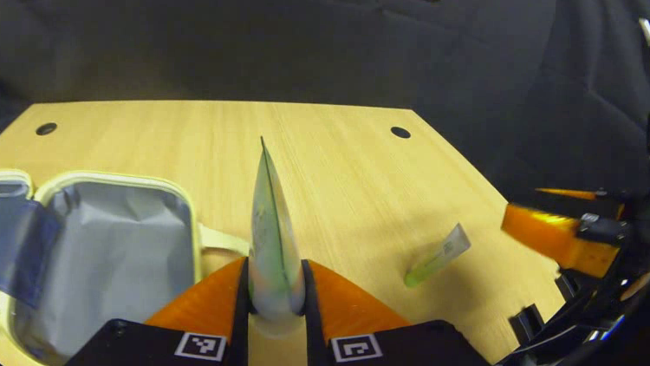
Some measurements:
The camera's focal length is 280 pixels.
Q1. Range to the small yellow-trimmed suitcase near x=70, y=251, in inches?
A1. 9.0 inches

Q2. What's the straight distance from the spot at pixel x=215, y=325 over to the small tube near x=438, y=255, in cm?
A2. 28.7 centimeters

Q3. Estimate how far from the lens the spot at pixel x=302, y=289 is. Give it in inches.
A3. 4.6 inches

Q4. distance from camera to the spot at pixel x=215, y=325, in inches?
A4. 3.2 inches

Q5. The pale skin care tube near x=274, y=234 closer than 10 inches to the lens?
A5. yes

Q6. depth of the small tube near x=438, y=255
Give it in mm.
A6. 307 millimeters

